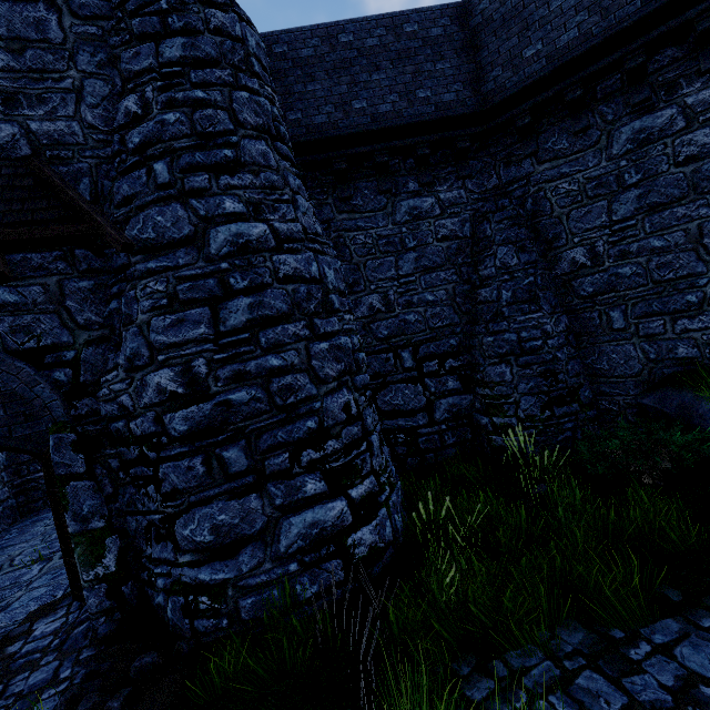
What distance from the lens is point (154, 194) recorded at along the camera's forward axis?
4.97m

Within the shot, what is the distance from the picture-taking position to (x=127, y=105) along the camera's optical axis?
529cm

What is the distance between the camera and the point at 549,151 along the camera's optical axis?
804cm

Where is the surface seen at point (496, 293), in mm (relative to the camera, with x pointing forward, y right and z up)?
(8219, 3275, 1425)

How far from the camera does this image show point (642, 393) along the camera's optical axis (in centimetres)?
762

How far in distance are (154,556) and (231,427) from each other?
214 cm

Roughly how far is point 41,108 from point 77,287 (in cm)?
260

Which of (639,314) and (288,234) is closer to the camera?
(288,234)

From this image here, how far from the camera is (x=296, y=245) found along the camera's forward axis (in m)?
5.49

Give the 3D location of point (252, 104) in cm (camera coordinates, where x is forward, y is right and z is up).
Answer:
(566, -164, 399)

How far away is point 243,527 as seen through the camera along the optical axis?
4.76 meters

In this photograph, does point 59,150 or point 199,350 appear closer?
point 199,350

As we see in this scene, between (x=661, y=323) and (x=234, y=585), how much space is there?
29.7 feet

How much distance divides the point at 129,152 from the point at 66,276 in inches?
79.7

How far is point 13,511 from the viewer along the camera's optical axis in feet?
34.9

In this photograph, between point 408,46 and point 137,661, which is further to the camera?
point 408,46

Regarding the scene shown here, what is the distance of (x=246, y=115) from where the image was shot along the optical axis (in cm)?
554

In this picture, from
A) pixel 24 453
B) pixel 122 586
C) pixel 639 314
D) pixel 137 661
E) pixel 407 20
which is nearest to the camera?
pixel 137 661

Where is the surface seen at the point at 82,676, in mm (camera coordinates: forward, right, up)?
(4102, -3147, -3711)

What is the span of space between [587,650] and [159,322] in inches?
231

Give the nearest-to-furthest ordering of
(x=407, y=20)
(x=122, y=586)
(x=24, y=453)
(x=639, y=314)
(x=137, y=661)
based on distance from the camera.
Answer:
(x=137, y=661) < (x=122, y=586) < (x=24, y=453) < (x=639, y=314) < (x=407, y=20)

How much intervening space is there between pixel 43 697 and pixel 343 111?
35.4ft

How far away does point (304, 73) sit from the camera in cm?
804
